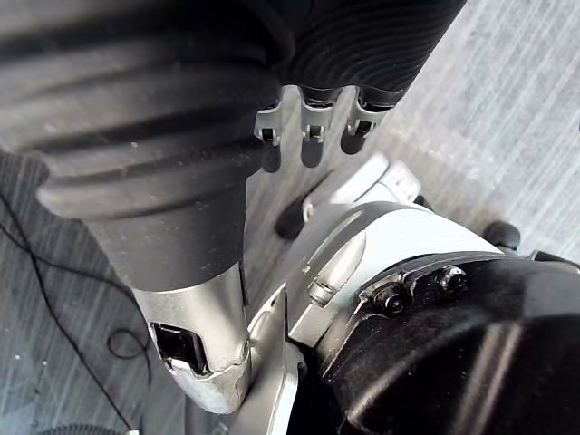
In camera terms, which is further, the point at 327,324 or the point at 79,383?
the point at 79,383

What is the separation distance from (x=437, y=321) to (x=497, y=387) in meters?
0.019

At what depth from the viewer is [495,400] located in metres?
0.066

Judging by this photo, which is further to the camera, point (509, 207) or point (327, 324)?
point (509, 207)

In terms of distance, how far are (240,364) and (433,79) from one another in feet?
1.973

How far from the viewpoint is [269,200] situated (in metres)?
0.581

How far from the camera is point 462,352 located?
6.8 cm

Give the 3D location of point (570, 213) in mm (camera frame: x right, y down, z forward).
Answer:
(549, -30, 511)

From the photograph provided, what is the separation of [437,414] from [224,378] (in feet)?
0.192

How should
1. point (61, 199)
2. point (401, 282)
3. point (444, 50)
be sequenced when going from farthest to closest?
point (444, 50), point (401, 282), point (61, 199)

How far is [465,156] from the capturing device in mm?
518

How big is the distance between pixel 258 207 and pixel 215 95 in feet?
1.780

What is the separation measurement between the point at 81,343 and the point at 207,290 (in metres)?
0.881

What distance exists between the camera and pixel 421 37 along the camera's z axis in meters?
0.080

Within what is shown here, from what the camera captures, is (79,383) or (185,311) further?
(79,383)

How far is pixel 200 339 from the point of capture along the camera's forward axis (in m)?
0.074

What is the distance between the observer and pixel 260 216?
58.9 cm

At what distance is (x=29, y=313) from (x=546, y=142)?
124.9 centimetres

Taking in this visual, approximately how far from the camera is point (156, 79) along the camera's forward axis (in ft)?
0.133

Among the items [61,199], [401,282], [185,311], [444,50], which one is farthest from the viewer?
[444,50]

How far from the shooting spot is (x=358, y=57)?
0.085 metres

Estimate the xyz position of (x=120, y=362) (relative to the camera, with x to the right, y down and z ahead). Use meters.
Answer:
(-0.424, 0.348, 0.712)

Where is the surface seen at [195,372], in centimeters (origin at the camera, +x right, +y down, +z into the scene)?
(-2.6, 4.2, 8.0)
